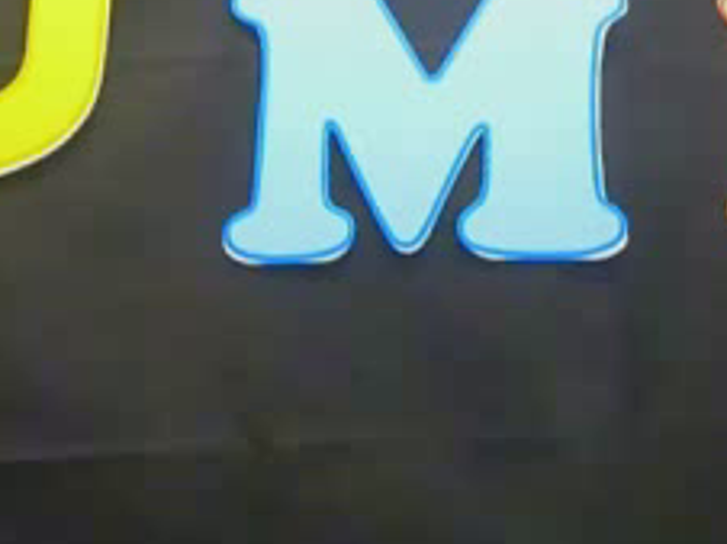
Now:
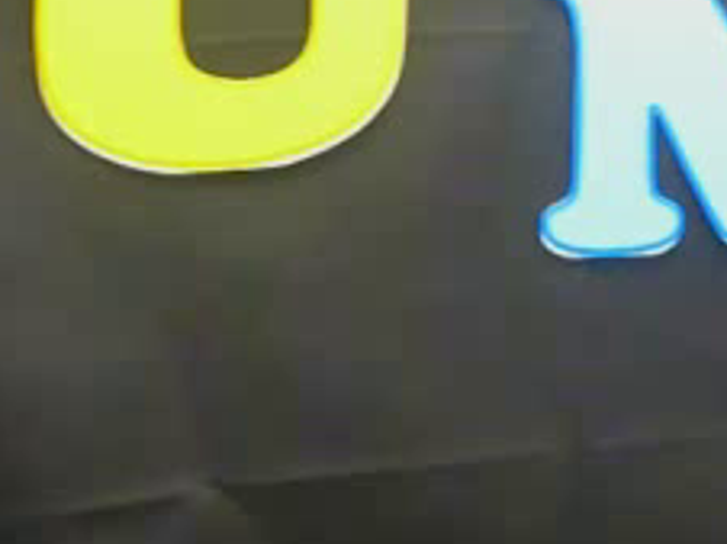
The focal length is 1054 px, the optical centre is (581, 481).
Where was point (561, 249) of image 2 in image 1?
[241, 255]
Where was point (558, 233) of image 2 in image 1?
[238, 240]
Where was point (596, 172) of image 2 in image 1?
[275, 183]
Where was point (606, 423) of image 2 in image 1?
[277, 421]
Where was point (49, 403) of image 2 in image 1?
out of view
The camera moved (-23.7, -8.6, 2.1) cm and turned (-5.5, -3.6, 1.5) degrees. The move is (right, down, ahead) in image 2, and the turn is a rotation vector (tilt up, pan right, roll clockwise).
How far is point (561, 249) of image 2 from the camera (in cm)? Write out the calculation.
In image 1: (241, 255)
Lens distortion: too large to triangulate
Estimated depth ≈ 84.6 cm
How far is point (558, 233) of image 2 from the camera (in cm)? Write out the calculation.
In image 1: (238, 240)
Lens distortion: too large to triangulate
Estimated depth ≈ 84.2 cm
